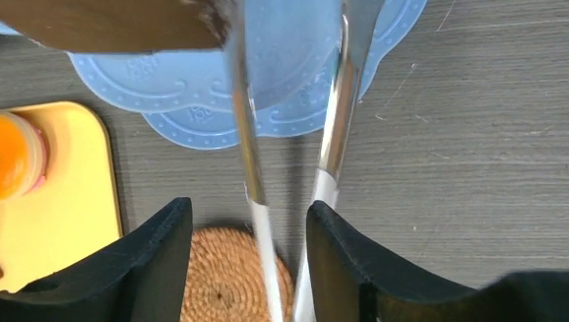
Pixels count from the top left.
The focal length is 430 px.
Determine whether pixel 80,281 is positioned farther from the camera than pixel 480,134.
No
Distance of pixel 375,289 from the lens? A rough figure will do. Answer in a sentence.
The camera is 7 cm from pixel 375,289.
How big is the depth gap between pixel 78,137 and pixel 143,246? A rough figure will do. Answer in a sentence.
Pixel 78,137 sits 23 cm further back.
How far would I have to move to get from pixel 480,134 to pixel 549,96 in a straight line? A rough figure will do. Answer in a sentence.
The distance is about 5 cm.
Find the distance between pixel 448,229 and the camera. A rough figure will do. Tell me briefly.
About 30 cm.
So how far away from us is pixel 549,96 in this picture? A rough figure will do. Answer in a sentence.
Its depth is about 29 cm.
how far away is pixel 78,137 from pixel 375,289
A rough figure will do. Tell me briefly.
Around 31 cm.
